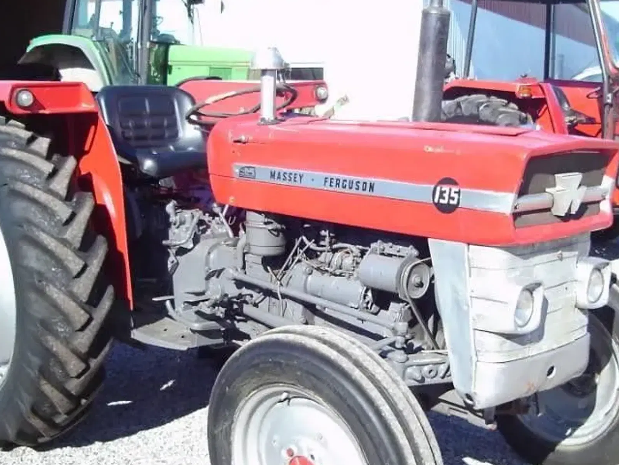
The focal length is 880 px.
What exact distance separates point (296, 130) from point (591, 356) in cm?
124

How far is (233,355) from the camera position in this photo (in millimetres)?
2381

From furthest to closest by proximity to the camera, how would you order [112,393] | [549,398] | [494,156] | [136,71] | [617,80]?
[136,71]
[617,80]
[112,393]
[549,398]
[494,156]

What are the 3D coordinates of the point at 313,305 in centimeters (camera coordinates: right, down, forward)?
(1, 23, 278)

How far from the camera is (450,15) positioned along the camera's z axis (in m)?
3.01

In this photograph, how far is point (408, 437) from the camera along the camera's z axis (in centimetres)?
205

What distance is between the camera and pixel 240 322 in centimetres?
303

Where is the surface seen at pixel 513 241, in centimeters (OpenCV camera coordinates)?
(52, 2, 220)

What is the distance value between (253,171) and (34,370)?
0.95 m

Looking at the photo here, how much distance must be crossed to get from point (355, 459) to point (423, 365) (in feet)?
1.21

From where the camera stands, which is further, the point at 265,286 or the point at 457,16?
the point at 457,16

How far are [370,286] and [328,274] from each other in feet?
0.73

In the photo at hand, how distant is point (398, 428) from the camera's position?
205 centimetres

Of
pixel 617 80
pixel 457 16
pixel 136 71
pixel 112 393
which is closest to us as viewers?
pixel 112 393

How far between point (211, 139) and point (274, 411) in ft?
3.45

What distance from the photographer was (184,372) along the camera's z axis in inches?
159

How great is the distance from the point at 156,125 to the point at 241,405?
5.11 ft

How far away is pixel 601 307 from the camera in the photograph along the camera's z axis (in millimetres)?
2617

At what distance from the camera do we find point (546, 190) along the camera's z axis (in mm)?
2321

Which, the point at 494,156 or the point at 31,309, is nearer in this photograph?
the point at 494,156

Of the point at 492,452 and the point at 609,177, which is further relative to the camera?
the point at 492,452

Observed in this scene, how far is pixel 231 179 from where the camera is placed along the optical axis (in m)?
2.94

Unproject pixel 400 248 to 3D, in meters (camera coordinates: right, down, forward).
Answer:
(0.26, 0.05, 2.50)
